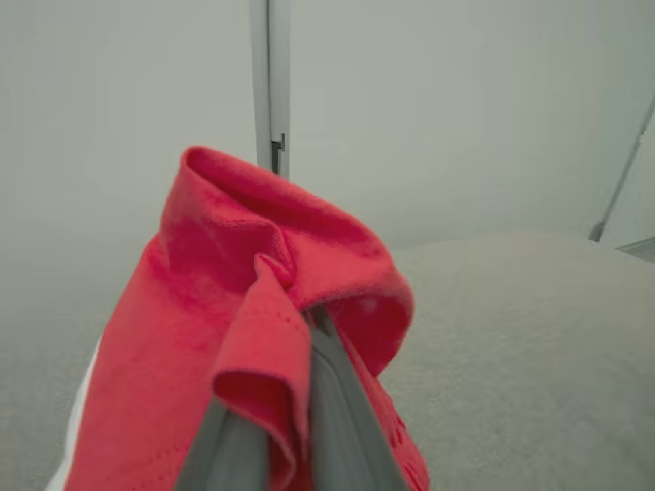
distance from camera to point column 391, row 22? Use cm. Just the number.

64.7

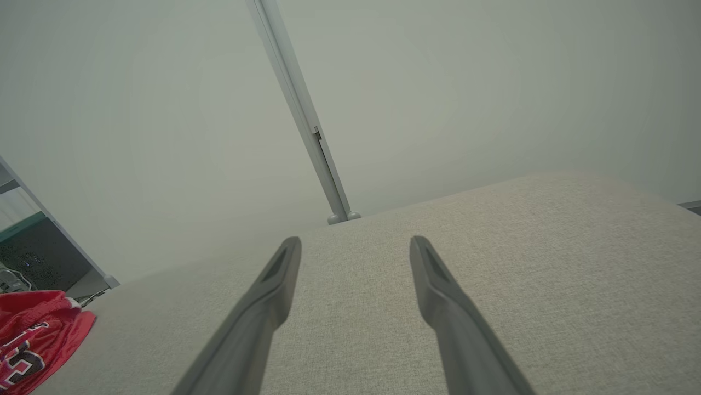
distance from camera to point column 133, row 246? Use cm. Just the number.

96.4

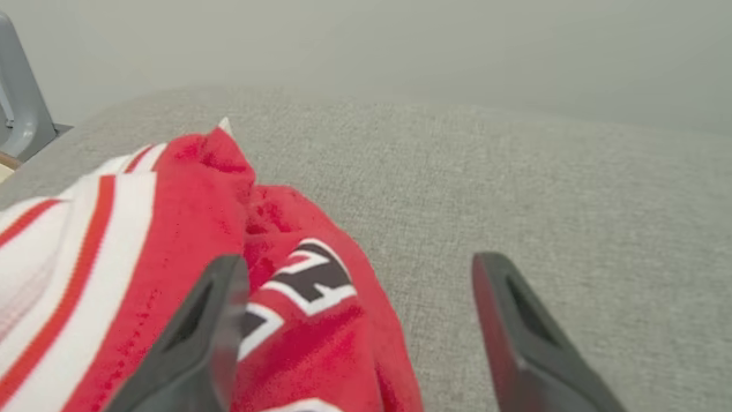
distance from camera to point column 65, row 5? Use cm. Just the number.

70.1

